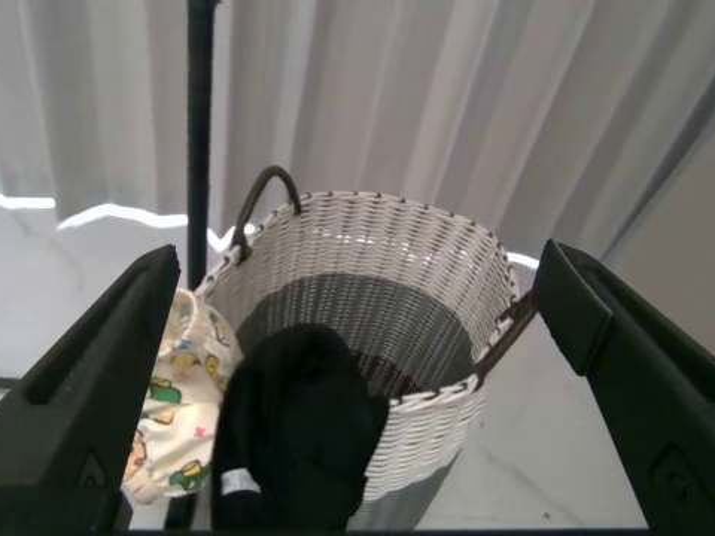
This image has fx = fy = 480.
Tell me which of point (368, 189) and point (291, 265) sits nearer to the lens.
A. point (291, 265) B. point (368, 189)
A

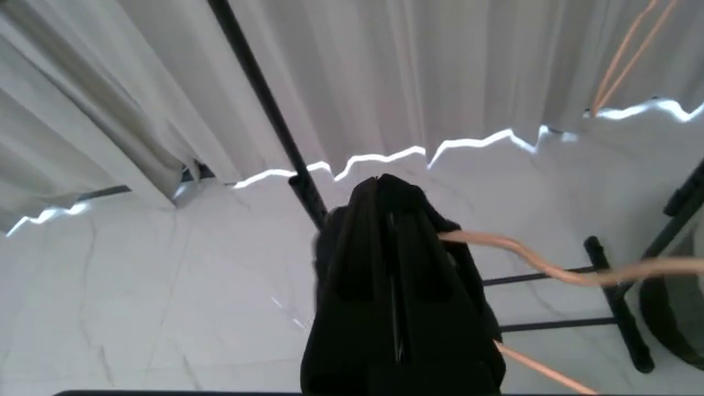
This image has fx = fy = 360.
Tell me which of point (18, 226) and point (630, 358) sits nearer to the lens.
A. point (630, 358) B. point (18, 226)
A

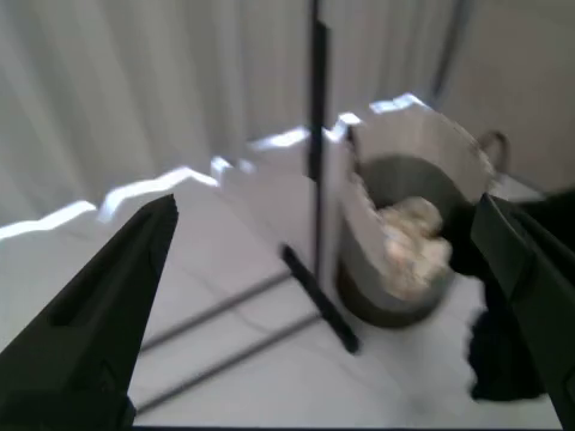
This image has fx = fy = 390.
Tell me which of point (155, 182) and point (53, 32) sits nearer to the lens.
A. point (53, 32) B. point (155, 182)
A

